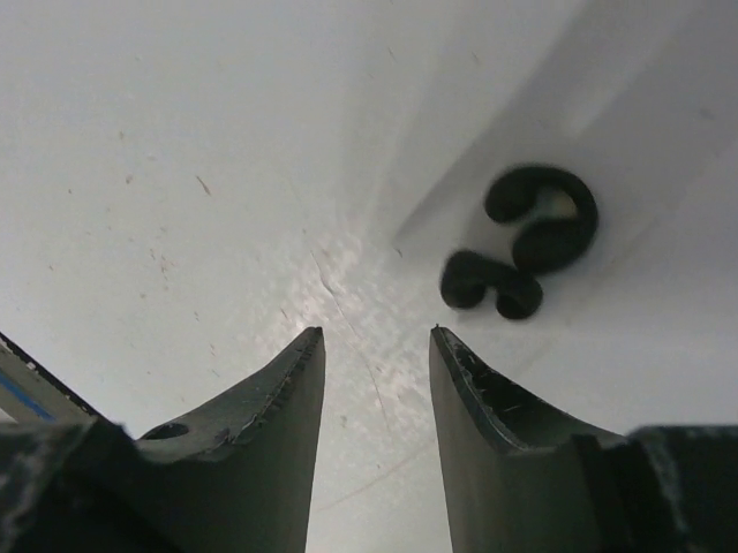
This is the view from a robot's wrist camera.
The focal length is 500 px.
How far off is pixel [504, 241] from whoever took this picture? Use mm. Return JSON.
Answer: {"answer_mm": 130}
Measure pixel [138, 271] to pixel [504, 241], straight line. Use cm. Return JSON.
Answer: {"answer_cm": 16.2}
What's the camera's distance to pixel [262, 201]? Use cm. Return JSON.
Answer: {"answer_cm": 16.2}
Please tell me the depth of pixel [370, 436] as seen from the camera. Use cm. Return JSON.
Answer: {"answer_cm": 20.6}
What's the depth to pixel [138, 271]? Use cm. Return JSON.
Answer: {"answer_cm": 21.8}
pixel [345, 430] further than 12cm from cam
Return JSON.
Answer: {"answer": true}
